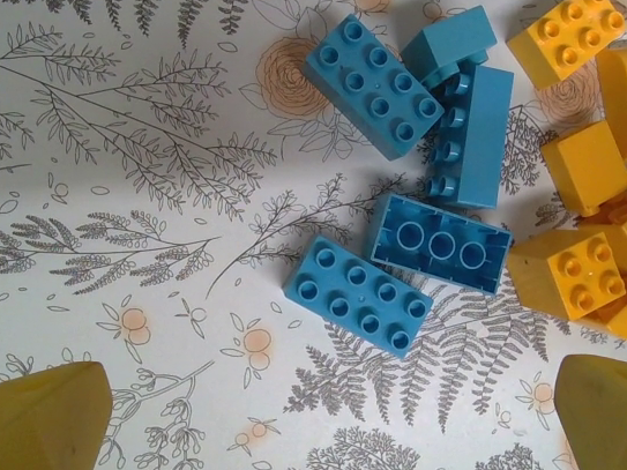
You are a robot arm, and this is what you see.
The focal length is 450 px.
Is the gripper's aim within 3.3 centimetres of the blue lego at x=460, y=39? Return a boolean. False
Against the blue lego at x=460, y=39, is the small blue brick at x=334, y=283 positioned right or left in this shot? left
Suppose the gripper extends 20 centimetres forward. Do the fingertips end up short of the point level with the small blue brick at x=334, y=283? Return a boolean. False
